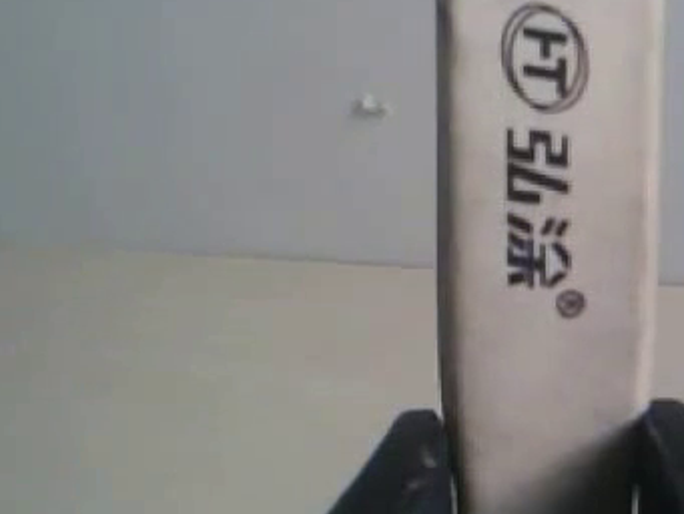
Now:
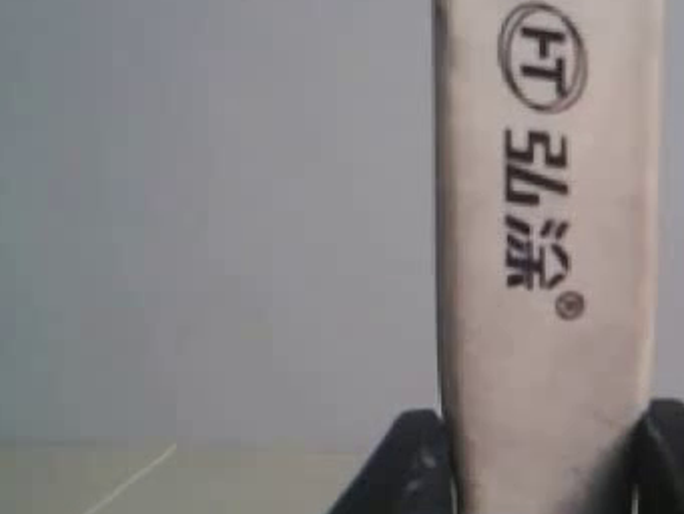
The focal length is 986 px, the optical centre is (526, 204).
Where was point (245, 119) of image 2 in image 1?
out of view
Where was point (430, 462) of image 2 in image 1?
on the gripper
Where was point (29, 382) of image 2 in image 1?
out of view
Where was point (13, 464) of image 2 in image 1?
out of view
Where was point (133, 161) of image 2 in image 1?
out of view
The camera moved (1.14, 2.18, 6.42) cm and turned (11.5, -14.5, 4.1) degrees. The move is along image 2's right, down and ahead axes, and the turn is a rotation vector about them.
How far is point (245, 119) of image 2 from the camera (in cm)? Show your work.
In image 1: out of view, so can't triangulate
Depth ≈ 66.0 cm
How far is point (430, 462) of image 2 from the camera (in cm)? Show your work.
In image 1: it moves with the camera, so can't triangulate
Depth ≈ 10.2 cm
